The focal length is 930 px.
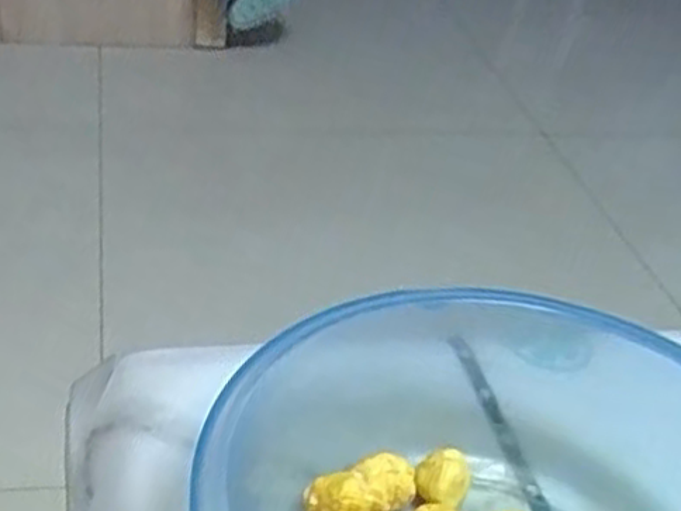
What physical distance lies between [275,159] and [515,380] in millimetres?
1305

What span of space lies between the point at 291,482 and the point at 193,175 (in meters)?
1.39

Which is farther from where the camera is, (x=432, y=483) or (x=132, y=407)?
(x=132, y=407)

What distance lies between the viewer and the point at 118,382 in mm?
438

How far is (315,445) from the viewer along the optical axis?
409 millimetres

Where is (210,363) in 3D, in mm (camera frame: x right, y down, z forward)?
(-63, 52, 442)

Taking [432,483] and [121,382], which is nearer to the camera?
[432,483]

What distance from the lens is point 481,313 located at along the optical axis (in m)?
0.50

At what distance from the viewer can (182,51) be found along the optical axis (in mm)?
1948

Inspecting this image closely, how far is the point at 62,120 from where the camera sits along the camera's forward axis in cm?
173.5

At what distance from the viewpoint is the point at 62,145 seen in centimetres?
171.0

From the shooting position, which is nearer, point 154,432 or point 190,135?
point 154,432

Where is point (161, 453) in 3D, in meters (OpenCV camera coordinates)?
(-0.078, 0.087, 0.396)

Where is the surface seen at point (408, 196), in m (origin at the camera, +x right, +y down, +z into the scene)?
(0.121, -0.104, 1.708)

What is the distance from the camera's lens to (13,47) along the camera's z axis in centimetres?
179.9

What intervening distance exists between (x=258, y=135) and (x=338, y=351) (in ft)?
4.48

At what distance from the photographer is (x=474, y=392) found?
1.477ft

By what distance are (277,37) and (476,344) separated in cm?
158.1

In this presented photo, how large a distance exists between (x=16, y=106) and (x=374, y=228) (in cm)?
71.1

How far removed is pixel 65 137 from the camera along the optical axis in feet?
5.65

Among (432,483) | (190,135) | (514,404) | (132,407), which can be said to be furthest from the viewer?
(190,135)

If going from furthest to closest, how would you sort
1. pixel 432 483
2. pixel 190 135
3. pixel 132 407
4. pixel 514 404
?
pixel 190 135, pixel 514 404, pixel 132 407, pixel 432 483

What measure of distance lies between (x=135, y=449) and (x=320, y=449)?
82 mm
